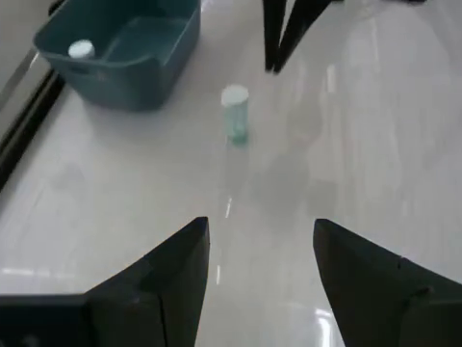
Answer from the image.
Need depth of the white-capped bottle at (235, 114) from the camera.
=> 304 millimeters.
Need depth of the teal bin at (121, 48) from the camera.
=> 433 millimeters.
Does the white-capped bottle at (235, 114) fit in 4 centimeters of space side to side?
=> Yes.
